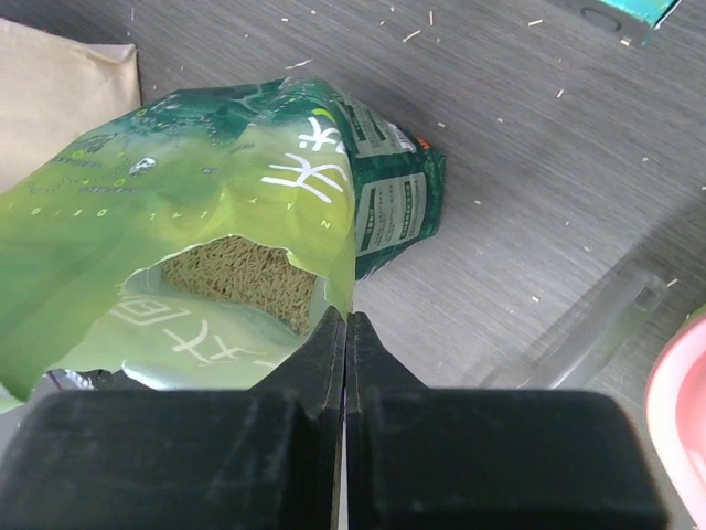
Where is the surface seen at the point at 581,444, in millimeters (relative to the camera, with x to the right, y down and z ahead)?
(17, 13, 32)

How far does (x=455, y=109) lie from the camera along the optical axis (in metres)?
0.303

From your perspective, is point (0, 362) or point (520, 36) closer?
point (0, 362)

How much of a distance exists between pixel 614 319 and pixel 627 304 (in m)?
0.013

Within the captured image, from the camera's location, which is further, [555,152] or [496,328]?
[496,328]

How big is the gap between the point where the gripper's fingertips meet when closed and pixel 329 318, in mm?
21

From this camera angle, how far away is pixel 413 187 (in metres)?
0.249

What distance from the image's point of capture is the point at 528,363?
322 mm

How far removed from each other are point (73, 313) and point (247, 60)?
287 millimetres

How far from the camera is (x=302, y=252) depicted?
14.2 centimetres

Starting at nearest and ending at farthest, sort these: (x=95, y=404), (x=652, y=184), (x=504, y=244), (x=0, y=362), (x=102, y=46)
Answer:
(x=95, y=404)
(x=0, y=362)
(x=652, y=184)
(x=504, y=244)
(x=102, y=46)

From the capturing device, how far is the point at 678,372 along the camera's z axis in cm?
20.9

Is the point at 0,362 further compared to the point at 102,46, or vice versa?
the point at 102,46

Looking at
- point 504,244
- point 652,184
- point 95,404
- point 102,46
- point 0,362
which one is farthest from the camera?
point 102,46

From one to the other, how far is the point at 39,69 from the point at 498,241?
0.394m

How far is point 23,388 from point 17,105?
0.319 meters

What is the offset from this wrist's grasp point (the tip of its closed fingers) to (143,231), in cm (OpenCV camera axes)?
(-7.7, -3.1, 1.4)

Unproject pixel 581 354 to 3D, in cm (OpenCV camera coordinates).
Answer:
(16.1, 6.4, 30.4)

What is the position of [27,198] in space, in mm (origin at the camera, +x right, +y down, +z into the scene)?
(-142, -29, 186)

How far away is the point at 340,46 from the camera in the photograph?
0.326m

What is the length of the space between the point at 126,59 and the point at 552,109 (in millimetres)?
376

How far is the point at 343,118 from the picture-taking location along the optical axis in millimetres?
201

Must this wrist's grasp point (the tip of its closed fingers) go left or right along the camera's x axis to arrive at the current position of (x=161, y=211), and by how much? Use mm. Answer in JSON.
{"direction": "left", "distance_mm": 73}

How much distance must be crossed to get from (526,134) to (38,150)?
0.387 metres

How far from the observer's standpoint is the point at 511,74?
28.3cm

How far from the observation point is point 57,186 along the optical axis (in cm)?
19.0

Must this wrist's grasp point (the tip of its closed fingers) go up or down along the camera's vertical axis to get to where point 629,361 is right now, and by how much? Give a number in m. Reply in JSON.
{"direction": "down", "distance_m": 0.048}
